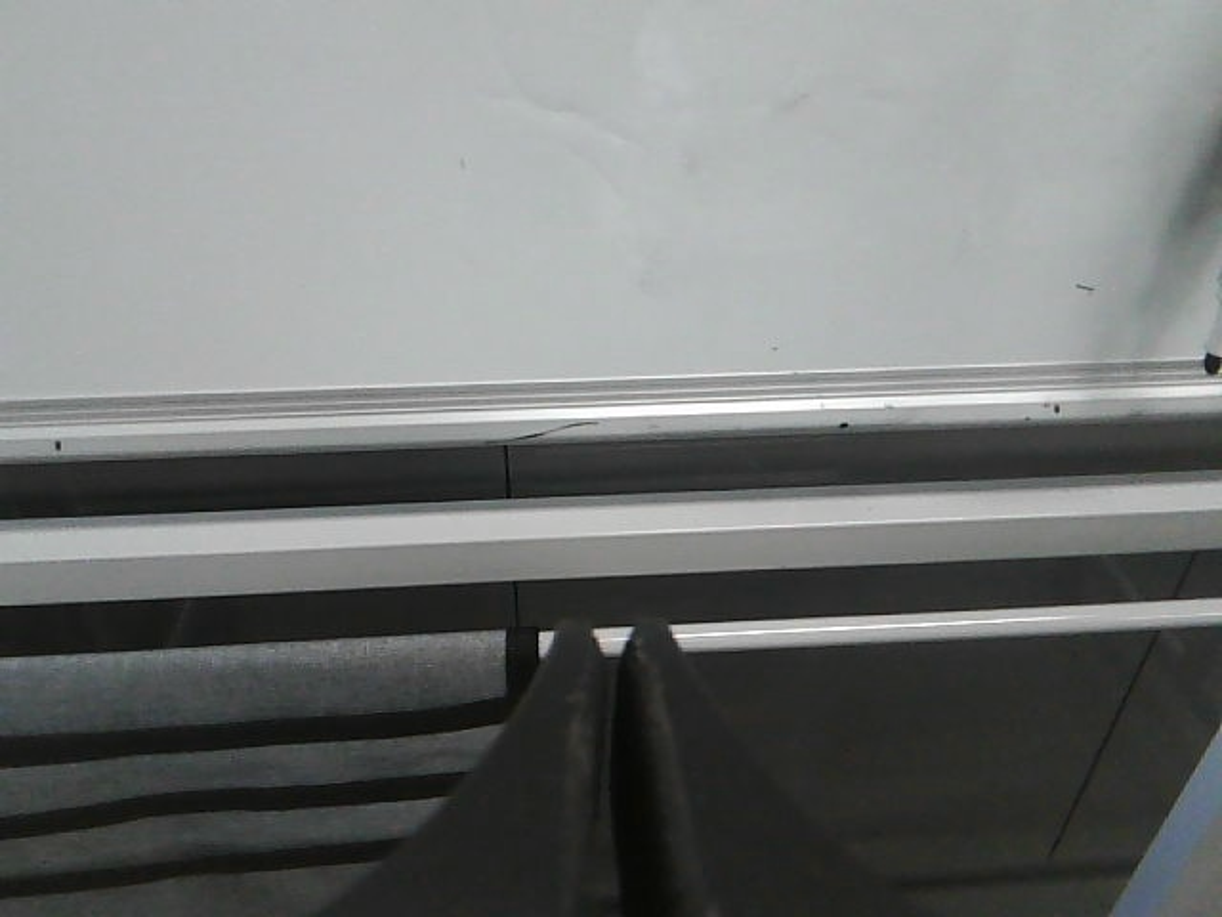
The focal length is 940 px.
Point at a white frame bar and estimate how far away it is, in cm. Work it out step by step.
Location: (611, 537)
Endpoints: (609, 496), (612, 577)
Apparent span = √((612 - 609)² + (577 - 496)²) = 81 px
Real span ≈ 2.6 cm
Depth = focal length × real span / apparent span = 940 × 2.6 / 81 = 30.2 cm
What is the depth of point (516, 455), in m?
0.287
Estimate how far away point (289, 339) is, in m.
0.259
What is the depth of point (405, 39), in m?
0.217
